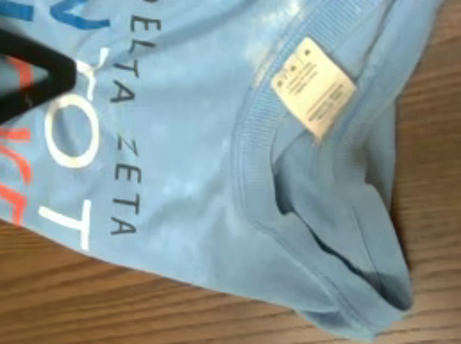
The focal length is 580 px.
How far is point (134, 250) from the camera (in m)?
0.324
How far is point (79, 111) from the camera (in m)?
0.303
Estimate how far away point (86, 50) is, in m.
0.293
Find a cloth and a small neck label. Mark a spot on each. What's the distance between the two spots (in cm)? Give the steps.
Cloth: at (165, 170), depth ≈ 30.2 cm
Small neck label: at (311, 86), depth ≈ 27.1 cm
Difference across the image ≈ 7.9 cm
Depth difference = 30.2 - 27.1 = 3.1 cm
Straight-line distance = sqrt(difference across the image^2 + depth difference^2) = sqrt(7.9^2 + 3.1^2) = 8.5 cm
